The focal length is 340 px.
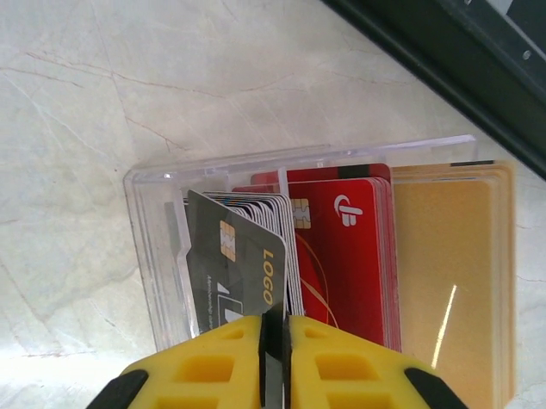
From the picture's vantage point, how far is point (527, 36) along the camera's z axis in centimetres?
14.7

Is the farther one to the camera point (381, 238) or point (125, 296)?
point (125, 296)

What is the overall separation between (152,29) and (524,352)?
0.980 feet

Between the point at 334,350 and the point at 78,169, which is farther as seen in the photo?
the point at 78,169

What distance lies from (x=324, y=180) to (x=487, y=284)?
60 mm

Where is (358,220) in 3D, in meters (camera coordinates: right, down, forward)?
(0.027, 0.005, 0.106)

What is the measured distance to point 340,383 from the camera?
0.059 meters

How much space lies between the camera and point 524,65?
14.9 cm

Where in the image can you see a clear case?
(153, 248)

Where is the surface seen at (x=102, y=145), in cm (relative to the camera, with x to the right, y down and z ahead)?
(-6.8, -2.4, 13.5)

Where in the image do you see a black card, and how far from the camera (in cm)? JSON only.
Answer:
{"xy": [234, 266], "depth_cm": 9.8}

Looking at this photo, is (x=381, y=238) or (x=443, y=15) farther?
(x=443, y=15)

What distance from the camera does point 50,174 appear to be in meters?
0.130

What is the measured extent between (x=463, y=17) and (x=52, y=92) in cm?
16.5

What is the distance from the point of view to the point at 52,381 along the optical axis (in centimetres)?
13.8

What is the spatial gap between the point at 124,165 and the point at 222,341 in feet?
0.307

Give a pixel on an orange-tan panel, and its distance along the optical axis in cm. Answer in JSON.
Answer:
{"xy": [454, 266], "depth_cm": 10.7}

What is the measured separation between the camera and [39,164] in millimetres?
128

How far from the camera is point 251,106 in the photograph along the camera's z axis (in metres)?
0.153

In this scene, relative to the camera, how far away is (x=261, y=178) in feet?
0.479
